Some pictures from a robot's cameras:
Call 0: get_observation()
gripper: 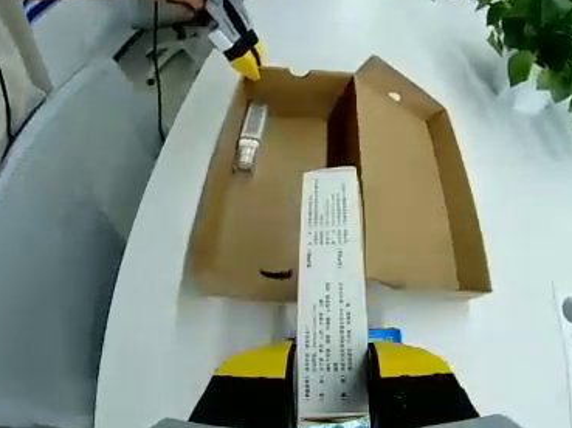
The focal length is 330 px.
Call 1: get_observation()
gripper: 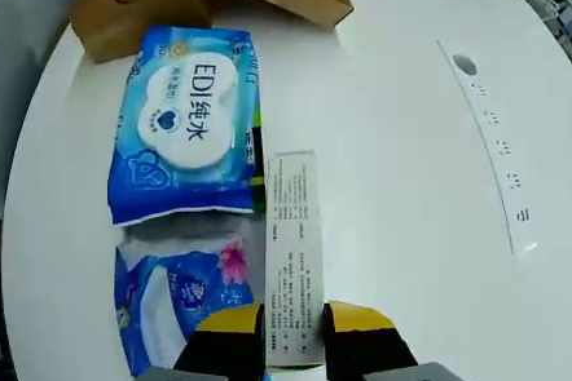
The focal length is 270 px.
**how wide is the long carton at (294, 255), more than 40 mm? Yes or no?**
No

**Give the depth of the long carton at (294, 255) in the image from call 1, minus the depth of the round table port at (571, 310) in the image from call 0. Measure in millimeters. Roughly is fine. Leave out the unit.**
-233

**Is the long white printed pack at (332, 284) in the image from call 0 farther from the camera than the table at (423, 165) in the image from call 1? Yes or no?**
No

